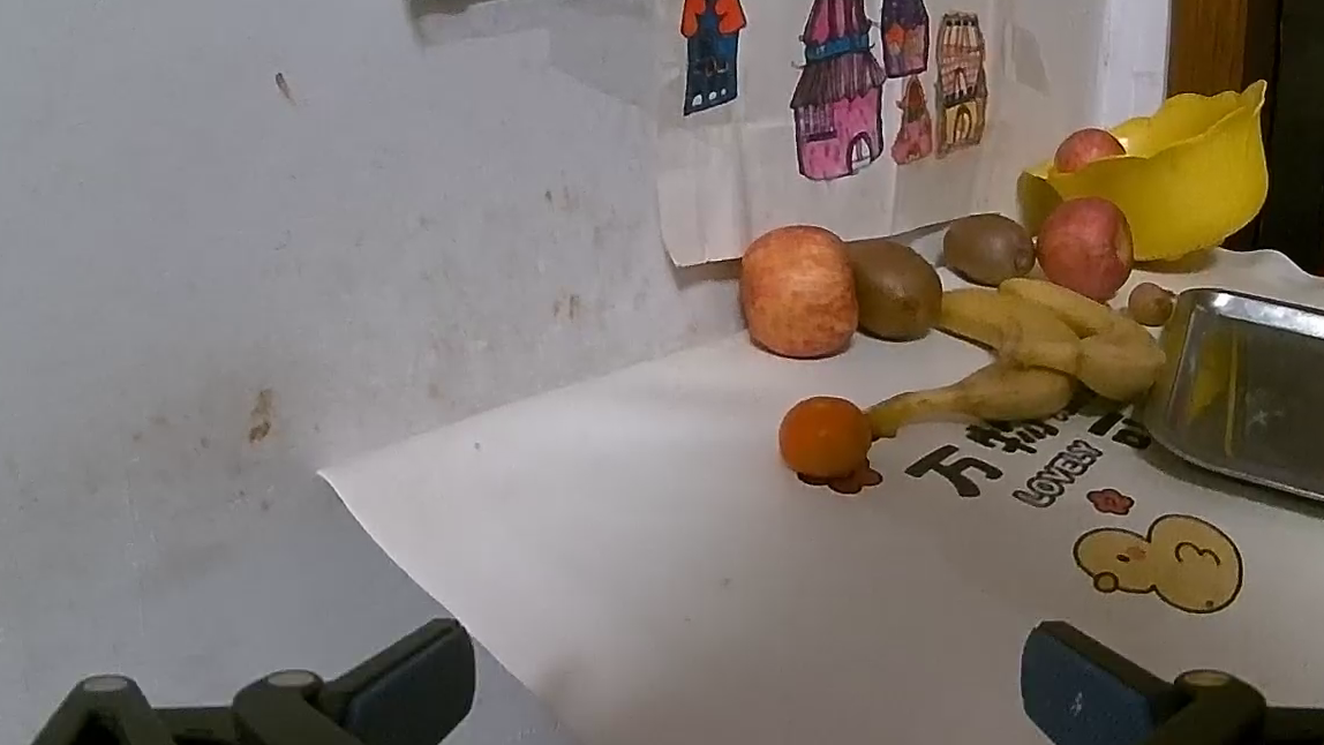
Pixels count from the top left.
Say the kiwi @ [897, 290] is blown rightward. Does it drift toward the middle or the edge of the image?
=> The edge.
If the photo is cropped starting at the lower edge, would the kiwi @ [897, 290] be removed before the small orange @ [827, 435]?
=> No.
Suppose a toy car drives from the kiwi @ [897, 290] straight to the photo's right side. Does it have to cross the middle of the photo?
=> No.
